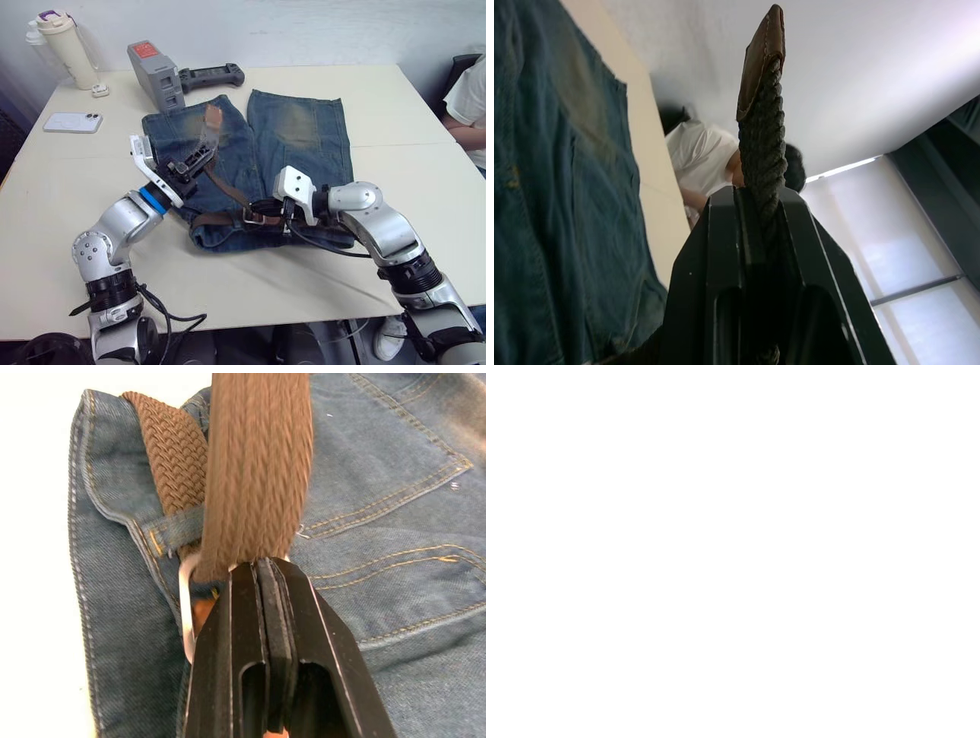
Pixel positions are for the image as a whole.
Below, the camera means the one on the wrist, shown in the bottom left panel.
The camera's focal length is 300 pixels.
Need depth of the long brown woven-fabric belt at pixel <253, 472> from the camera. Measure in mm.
77 millimetres
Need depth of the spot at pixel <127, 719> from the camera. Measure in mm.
107 millimetres
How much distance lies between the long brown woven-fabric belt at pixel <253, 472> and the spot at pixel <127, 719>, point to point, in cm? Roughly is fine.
10 centimetres
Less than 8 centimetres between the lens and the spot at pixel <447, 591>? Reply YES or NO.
NO
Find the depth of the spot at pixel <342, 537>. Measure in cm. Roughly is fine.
16 centimetres
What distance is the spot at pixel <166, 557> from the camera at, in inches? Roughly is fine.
5 inches
